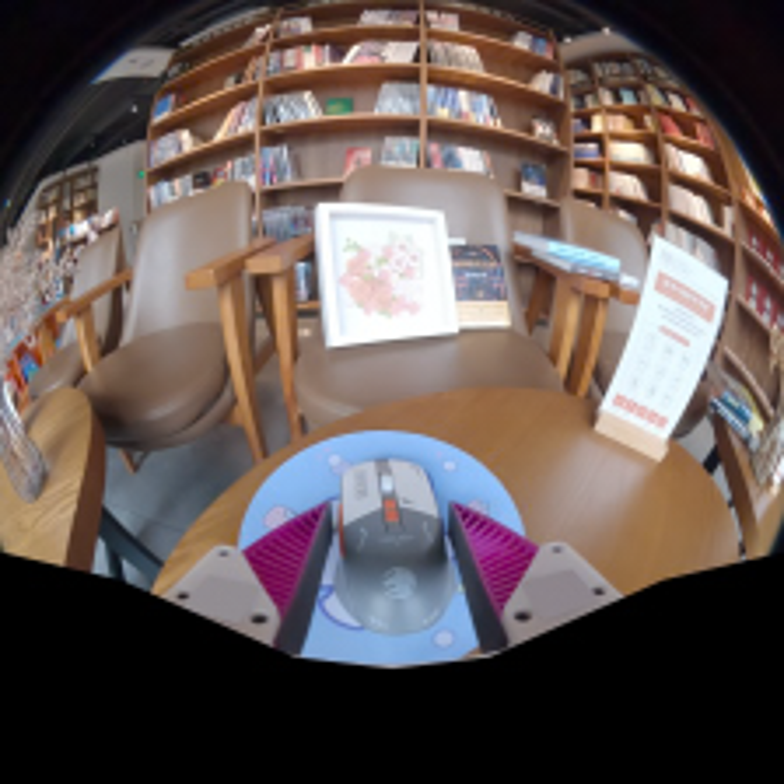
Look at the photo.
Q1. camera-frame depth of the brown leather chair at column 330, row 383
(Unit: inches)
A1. 19.5 inches.

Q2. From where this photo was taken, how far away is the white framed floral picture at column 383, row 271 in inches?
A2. 23.4 inches.

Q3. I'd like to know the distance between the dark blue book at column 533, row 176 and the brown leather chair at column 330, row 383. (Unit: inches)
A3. 69.0 inches.

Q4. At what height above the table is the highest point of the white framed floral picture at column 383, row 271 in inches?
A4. 6.0 inches.

